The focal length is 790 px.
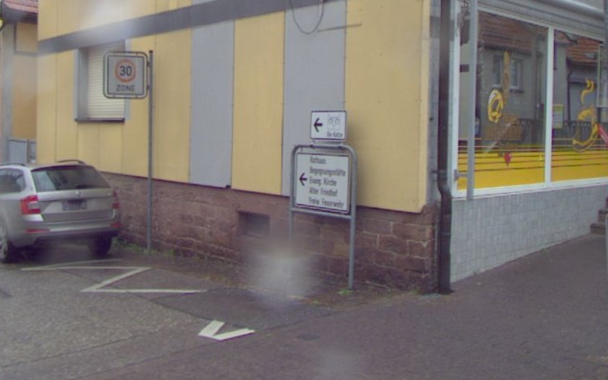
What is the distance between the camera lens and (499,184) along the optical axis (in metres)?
9.32

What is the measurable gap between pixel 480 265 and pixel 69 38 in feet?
30.0

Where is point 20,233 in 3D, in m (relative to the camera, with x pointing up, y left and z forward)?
(-0.62, 4.07, 10.91)

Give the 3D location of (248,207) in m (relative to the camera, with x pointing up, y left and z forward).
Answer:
(-0.22, 0.73, 10.28)

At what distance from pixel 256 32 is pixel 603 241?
16.8 ft

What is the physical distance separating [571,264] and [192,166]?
197 inches

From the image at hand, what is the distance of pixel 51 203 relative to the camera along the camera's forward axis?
1090 cm

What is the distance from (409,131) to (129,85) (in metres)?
5.18

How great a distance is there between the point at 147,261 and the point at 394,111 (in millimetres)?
4398

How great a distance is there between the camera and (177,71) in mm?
11511

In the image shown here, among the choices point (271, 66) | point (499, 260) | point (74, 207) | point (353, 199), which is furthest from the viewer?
point (74, 207)

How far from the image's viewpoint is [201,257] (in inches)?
441

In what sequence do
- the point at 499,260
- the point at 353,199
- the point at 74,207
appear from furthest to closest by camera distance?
the point at 74,207, the point at 499,260, the point at 353,199

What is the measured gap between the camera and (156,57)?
39.2ft

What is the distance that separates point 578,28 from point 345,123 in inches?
162

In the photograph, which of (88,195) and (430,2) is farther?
(88,195)

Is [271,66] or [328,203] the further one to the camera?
[271,66]

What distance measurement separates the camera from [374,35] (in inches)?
332

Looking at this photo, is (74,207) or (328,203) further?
(74,207)

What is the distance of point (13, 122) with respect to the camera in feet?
61.0

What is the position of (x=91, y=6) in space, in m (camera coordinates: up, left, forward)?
(3.19, 3.84, 13.72)

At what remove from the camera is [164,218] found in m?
12.0

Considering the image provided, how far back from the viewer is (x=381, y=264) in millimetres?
8555
